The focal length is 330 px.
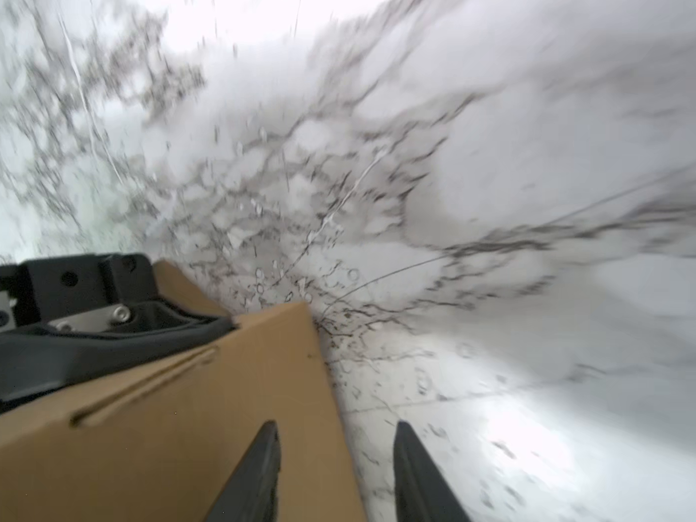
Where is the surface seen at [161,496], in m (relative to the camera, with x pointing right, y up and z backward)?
(-0.047, -0.055, -0.083)

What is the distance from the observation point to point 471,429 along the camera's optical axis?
0.130m

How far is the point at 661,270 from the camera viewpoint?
98mm

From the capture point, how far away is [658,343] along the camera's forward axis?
0.100 metres

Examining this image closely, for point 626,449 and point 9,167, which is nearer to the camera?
point 626,449

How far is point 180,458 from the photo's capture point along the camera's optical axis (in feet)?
0.295

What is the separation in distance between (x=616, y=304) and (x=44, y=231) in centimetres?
46.5

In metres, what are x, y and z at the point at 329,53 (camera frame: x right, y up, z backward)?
(-0.008, 0.087, -0.147)

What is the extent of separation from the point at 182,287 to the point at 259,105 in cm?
11.5

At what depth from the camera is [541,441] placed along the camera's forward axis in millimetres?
118

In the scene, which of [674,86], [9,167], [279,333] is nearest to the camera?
[674,86]

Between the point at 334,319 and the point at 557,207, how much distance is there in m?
0.099

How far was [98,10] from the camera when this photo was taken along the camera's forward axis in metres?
0.247

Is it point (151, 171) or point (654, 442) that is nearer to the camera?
point (654, 442)

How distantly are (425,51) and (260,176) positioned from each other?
96mm

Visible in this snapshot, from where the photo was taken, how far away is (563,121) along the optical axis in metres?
0.107

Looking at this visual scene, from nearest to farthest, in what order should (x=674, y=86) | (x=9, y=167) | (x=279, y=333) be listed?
(x=674, y=86), (x=279, y=333), (x=9, y=167)

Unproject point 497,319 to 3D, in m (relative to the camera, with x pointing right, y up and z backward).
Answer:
(0.054, -0.020, -0.122)

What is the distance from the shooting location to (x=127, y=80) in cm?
23.3

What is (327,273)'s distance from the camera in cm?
15.9

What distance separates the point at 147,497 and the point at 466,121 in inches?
5.58

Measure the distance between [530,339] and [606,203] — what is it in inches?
1.83

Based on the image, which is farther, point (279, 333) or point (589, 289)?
point (279, 333)
